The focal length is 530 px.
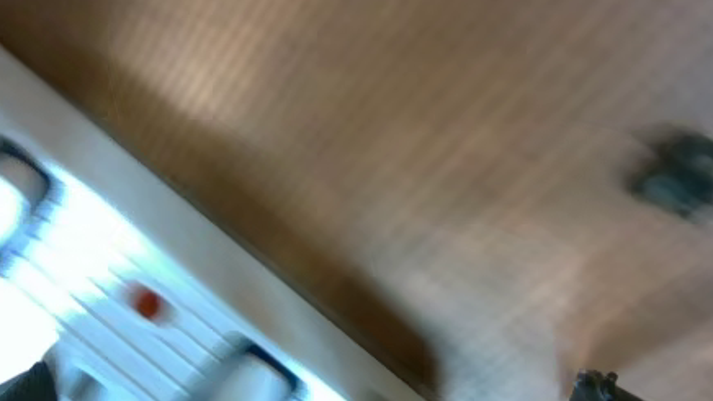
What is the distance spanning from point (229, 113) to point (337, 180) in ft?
0.08

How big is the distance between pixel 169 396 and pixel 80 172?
41mm

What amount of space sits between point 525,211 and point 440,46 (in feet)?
0.10

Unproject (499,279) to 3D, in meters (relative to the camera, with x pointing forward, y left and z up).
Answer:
(0.098, -0.025, -0.014)

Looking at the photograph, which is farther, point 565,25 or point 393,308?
point 393,308

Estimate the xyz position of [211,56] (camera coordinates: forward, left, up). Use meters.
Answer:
(0.093, 0.026, 0.026)

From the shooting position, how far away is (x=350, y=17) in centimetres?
8.7

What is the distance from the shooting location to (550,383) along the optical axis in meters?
0.10

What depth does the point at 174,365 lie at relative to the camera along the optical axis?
0.09 metres

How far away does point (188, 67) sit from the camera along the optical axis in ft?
0.31

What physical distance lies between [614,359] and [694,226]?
0.090 feet

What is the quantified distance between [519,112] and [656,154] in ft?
0.07

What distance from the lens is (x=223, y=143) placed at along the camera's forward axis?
9.8cm

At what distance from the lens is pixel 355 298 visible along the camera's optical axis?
0.340 feet

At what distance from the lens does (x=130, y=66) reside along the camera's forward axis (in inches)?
3.77

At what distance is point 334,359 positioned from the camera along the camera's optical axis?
95 mm

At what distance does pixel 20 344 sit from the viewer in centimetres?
8.9

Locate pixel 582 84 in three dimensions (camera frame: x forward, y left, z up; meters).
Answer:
(0.085, -0.035, 0.018)

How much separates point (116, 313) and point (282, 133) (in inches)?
1.67

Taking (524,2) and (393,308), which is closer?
(524,2)
